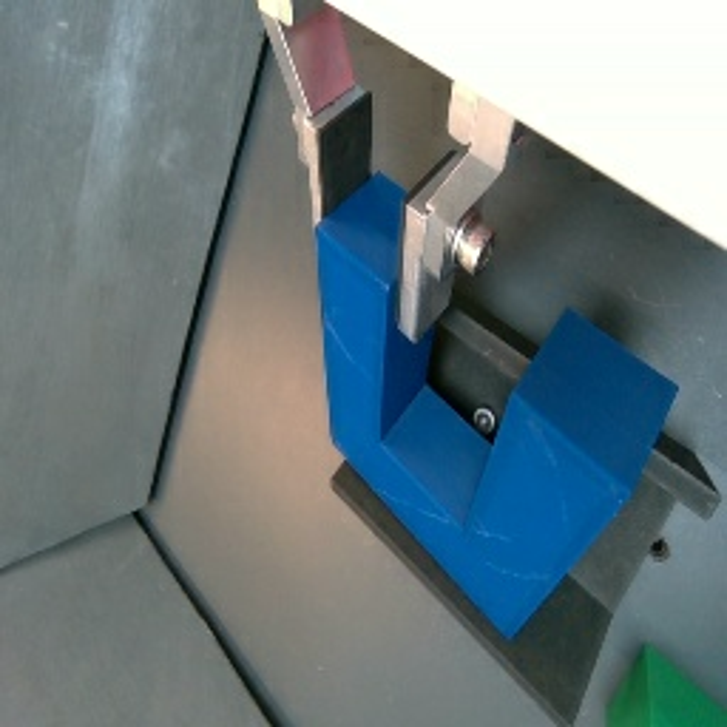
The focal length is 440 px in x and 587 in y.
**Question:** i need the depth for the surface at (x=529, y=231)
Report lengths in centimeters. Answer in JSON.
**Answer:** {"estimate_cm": 19.6}

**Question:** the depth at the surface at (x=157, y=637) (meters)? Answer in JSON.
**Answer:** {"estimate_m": 0.307}

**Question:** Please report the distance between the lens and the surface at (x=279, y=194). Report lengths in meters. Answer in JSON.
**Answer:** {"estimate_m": 0.268}

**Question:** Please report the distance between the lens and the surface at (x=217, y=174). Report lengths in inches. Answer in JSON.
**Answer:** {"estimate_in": 11.0}

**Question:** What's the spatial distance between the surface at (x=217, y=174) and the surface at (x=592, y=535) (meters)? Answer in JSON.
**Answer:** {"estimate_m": 0.254}

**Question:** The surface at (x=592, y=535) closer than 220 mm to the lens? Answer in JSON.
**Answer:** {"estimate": true}

